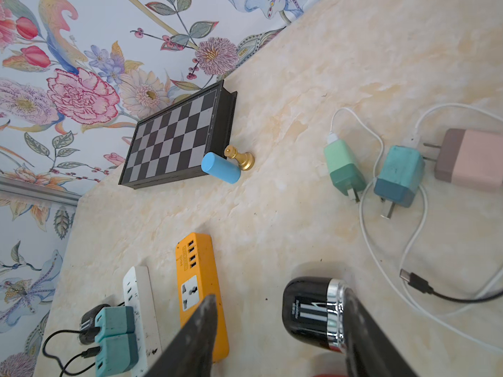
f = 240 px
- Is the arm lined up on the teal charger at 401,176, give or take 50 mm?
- No.
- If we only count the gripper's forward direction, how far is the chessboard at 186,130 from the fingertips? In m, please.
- 0.385 m forward.
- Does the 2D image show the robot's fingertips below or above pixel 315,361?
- In the 2D image, the robot's fingertips are above pixel 315,361.
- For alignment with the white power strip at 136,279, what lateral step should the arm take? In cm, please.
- Maybe 25.3 cm left.
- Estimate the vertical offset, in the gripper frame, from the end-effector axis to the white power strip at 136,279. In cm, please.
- Move the gripper 25.2 cm down.
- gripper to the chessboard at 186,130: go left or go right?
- From what I can see, left.
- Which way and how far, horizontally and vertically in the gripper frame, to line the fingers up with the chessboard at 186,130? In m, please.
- Go 0.183 m left and 0.044 m down.
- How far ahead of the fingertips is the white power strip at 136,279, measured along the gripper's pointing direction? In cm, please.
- Around 23.5 cm to go.
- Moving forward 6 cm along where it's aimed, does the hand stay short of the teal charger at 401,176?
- Yes.
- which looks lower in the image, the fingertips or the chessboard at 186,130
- The fingertips are lower in the image.
